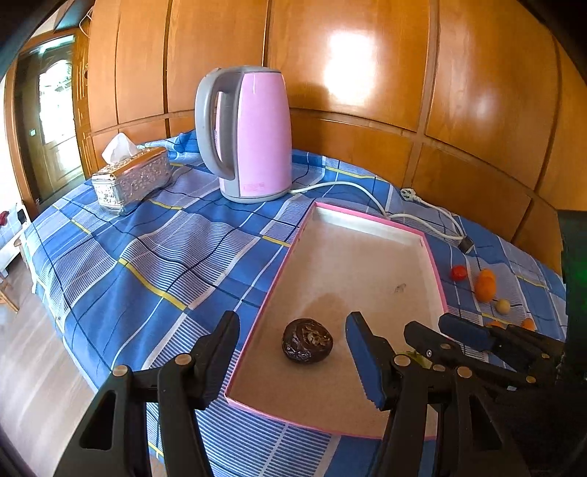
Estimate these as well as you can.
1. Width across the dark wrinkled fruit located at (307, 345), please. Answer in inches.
1.7 inches
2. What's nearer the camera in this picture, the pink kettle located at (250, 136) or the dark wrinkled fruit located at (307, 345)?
The dark wrinkled fruit
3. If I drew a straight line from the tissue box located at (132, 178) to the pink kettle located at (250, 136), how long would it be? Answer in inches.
10.3 inches
